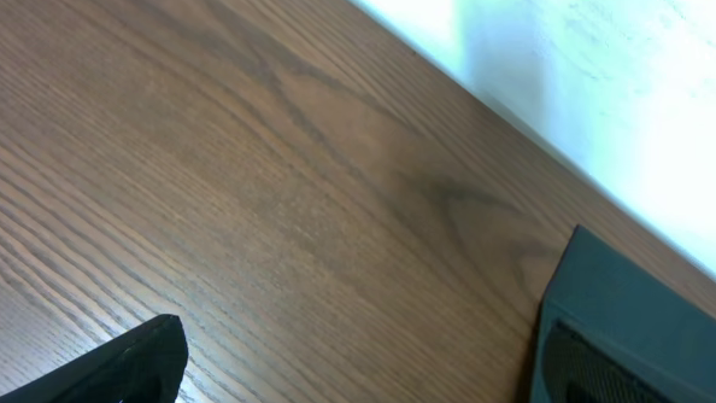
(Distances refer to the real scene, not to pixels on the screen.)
Measured point to point, the spot at [483, 358] and the spot at [113, 116] are 0.364 m apart.
In the comparison between the spot at [250, 196] and the spot at [69, 372], the closer to the camera is the spot at [69, 372].
Out of the spot at [543, 215] and the spot at [113, 116], the one further from the camera is the spot at [543, 215].
The camera is separated from the spot at [483, 358] by 0.330 m.
The estimated depth of the spot at [605, 145] from the camera is 0.350 m.
Seen from the camera, the spot at [100, 35] lies at a depth of 0.323 m.
